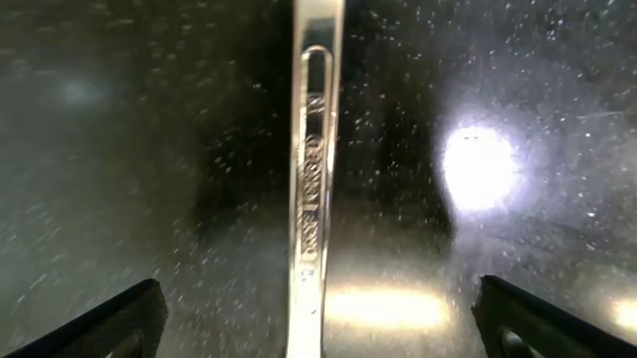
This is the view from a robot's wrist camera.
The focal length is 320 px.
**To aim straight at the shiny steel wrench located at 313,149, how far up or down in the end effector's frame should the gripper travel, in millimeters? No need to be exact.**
39 mm up

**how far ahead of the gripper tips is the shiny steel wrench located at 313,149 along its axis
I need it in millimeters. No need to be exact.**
around 23 mm

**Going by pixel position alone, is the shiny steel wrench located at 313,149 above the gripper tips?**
yes

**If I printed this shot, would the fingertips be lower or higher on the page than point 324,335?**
higher

